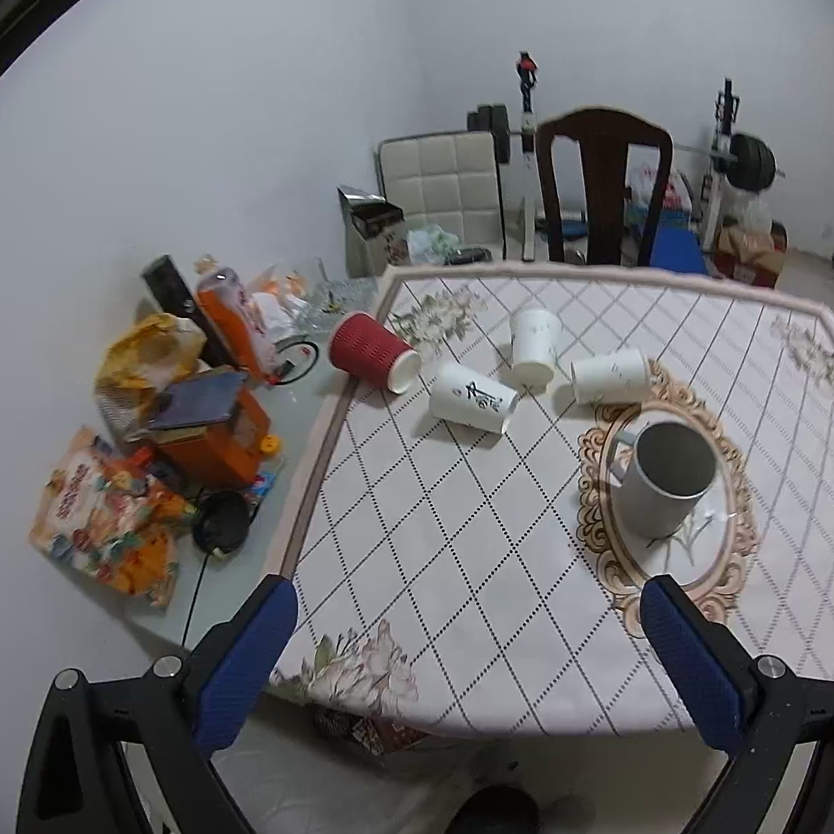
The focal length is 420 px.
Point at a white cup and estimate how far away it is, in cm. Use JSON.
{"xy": [461, 394], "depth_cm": 46.4}
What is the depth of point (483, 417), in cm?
46.7
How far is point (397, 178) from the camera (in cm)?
118.8
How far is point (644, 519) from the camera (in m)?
0.377
